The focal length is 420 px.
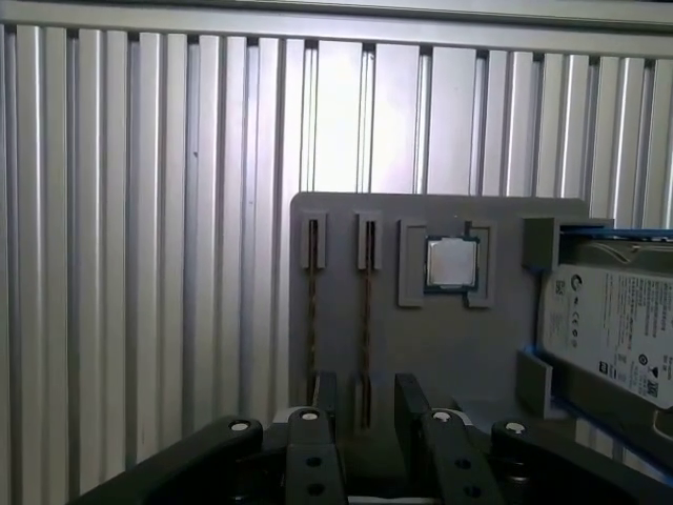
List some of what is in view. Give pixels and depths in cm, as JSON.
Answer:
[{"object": "ribbed metal table", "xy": [138, 263], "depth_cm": 28.3}, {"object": "grey holder", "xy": [494, 358], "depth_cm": 28.8}, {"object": "hard drive", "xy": [611, 326], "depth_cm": 21.4}, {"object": "square silver processor chip", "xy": [449, 263], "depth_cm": 27.1}]

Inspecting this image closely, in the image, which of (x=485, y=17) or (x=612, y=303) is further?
(x=485, y=17)

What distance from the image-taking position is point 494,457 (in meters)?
0.11

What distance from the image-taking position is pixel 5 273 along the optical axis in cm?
28.0

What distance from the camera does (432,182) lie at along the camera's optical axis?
28.6 centimetres

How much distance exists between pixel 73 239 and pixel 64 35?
135 mm

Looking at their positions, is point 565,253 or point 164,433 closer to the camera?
point 565,253

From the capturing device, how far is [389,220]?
278mm

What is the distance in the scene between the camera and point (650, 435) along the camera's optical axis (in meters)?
0.19

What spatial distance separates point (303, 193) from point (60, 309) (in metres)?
0.19

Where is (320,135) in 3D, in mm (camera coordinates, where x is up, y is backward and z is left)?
(83, -282, 12)

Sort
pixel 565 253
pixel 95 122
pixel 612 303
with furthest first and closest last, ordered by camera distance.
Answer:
pixel 95 122 → pixel 565 253 → pixel 612 303

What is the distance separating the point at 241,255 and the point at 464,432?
21.3 cm

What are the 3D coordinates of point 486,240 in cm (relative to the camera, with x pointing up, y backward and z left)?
(1.1, -27.4, -9.8)

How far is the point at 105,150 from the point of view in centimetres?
27.8

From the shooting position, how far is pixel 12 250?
0.922 feet

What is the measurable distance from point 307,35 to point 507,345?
252 millimetres

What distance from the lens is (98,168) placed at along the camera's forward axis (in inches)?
10.96
